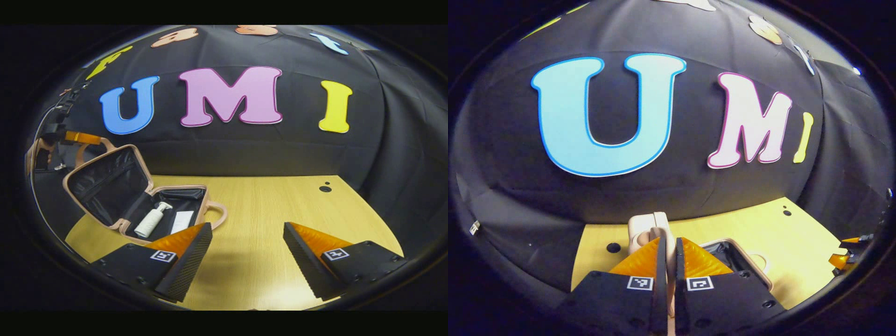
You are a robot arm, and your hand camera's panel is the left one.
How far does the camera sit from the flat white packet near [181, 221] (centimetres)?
Approx. 39.5 centimetres
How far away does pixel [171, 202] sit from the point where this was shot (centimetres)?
Approx. 49.1 centimetres
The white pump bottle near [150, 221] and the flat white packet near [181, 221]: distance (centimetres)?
Approx. 10.6 centimetres
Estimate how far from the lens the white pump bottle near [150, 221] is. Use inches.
Approx. 14.0 inches
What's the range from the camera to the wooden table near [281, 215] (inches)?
Approx. 15.5 inches
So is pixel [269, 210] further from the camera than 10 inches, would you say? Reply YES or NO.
YES
